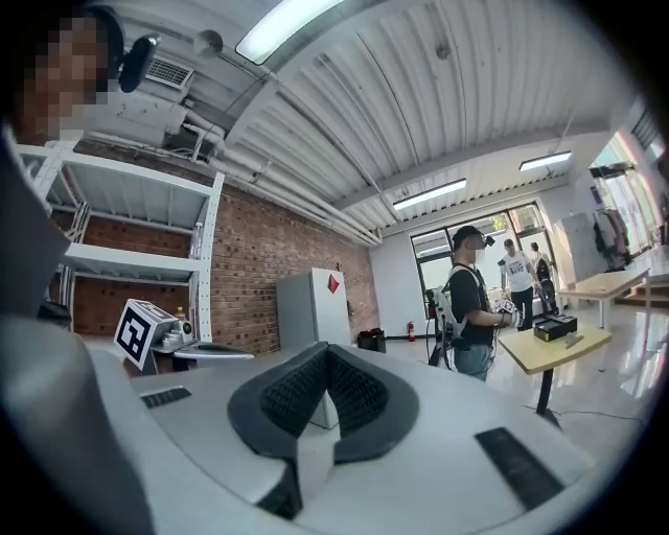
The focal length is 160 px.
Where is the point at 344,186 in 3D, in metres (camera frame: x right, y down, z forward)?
(0.212, -1.218, 2.265)

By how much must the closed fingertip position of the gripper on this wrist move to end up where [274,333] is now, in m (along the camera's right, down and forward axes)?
(-0.579, 0.657, 1.418)

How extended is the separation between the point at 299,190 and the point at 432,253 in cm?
335.9

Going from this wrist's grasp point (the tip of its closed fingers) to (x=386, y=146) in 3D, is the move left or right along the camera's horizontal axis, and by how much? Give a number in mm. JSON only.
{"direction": "right", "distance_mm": 674}

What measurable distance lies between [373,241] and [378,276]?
902 millimetres

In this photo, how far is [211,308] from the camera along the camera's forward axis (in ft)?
3.620

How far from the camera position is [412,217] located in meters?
3.465

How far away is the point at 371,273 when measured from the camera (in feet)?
12.949

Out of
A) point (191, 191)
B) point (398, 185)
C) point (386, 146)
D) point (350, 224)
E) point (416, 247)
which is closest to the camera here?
point (191, 191)

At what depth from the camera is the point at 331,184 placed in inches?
86.51

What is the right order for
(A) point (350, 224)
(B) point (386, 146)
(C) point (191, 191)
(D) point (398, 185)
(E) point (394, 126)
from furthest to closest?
(A) point (350, 224)
(D) point (398, 185)
(B) point (386, 146)
(E) point (394, 126)
(C) point (191, 191)

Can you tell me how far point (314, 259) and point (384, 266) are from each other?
2.278 meters

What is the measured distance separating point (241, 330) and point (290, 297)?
1.789ft

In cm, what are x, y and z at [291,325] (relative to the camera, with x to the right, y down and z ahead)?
(-36.8, 55.7, 140.0)

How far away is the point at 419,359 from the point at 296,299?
89.77 inches

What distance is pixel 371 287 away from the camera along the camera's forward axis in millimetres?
3751

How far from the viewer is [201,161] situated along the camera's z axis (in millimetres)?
999

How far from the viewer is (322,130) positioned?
1333 millimetres

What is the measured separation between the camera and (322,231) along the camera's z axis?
2.602 m

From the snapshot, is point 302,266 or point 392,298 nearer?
point 302,266

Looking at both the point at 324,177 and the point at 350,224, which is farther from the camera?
the point at 350,224

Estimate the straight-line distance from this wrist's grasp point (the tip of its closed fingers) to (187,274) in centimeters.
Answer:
103.3

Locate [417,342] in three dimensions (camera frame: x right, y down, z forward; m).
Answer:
(1.890, 1.660, 2.986)

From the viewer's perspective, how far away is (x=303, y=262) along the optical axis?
6.887 ft

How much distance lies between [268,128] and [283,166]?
0.541 metres

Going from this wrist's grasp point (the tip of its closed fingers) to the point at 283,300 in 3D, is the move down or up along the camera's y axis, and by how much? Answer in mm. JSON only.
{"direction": "down", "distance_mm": 286}

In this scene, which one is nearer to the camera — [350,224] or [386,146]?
[386,146]
